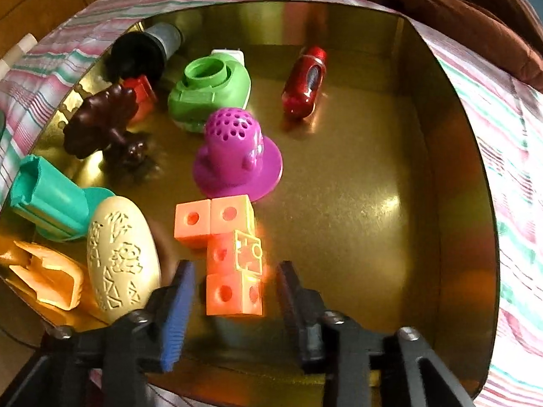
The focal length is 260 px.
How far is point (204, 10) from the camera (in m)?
0.209
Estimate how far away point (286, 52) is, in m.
0.221
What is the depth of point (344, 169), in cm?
15.8
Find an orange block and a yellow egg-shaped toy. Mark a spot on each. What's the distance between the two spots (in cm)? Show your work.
Orange block: pixel (234, 293), depth ~ 11.0 cm
Yellow egg-shaped toy: pixel (124, 268), depth ~ 11.7 cm
Gap across the image ~ 5.5 cm
Depth gap = 11.7 - 11.0 = 0.7 cm
Distance = sqrt(gap across the image**2 + depth gap**2) = sqrt(5.5**2 + 0.7**2) = 5.5 cm
